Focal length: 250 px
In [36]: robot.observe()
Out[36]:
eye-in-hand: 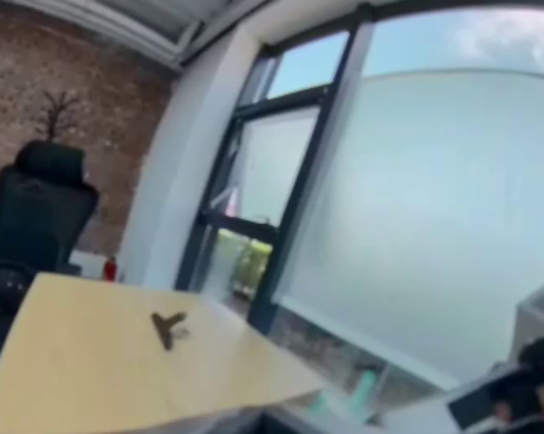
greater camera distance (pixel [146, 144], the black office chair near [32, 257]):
pixel [146, 144]
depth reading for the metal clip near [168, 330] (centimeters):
49.0
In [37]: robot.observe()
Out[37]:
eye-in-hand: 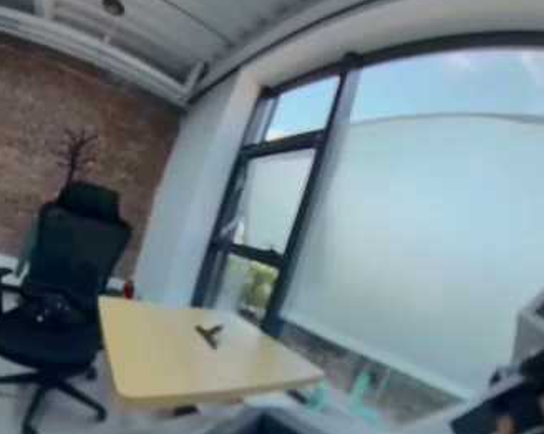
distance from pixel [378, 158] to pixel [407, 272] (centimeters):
67.9
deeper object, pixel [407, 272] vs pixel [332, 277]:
pixel [332, 277]
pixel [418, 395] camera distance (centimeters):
81.4
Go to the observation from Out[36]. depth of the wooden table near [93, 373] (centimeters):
28.1
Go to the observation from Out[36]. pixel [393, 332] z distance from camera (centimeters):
83.4
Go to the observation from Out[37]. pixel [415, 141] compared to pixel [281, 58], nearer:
pixel [415, 141]
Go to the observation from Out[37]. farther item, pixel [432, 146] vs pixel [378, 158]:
pixel [378, 158]
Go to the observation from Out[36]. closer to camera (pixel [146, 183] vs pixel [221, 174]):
pixel [221, 174]
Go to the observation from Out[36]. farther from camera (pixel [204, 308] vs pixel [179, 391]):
pixel [204, 308]
